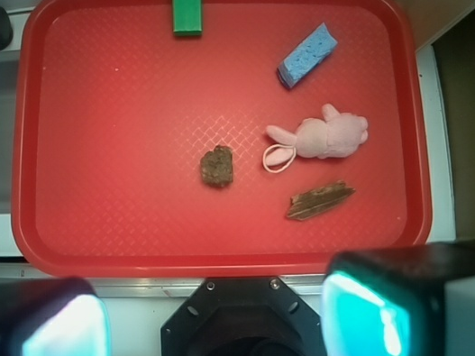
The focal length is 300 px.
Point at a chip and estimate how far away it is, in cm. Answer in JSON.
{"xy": [320, 199], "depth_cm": 27.9}
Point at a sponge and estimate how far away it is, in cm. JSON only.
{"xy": [306, 55], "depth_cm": 28.0}
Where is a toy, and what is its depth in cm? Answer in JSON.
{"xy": [322, 138], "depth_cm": 26.0}
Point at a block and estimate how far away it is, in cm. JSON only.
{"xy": [185, 3], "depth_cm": 28.6}
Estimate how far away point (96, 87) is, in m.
0.293
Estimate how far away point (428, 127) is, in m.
0.298
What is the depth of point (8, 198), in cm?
28.5
